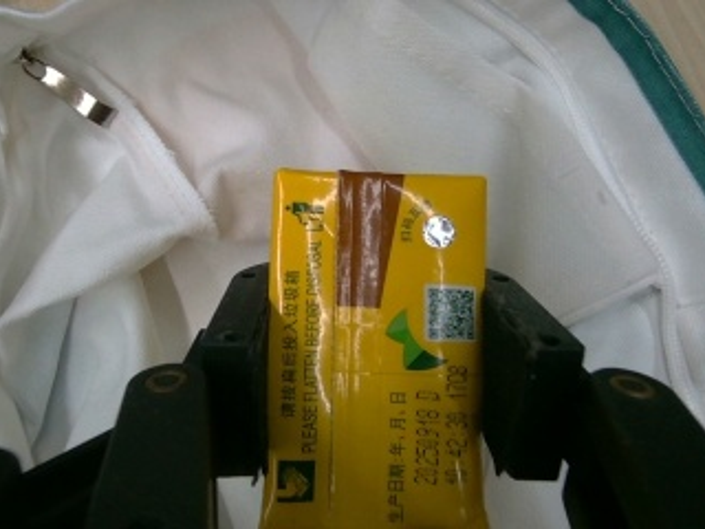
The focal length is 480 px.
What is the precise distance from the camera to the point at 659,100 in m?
0.145

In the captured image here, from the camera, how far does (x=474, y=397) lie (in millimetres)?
76

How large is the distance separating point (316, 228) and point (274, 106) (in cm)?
12.1

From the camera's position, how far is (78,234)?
0.491 ft

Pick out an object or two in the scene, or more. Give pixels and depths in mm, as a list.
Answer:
- white bag [128, 166]: 168 mm
- carton [373, 340]: 72 mm

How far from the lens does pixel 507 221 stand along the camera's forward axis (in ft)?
0.524

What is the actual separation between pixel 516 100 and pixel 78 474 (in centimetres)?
16.0

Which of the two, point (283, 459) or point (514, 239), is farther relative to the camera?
point (514, 239)

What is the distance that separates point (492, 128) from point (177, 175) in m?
0.108

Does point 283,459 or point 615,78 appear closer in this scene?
point 283,459

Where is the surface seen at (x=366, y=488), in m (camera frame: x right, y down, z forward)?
(0.002, 0.033, 0.071)

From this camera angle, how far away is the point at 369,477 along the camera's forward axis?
7.2cm

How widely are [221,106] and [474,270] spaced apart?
133mm

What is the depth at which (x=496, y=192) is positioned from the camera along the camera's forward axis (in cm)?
16.6

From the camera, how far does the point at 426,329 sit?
74 millimetres

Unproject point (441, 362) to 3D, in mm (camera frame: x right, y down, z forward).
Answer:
(13, 15, 74)

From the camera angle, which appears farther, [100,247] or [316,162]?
[316,162]

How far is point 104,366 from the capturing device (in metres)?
0.169
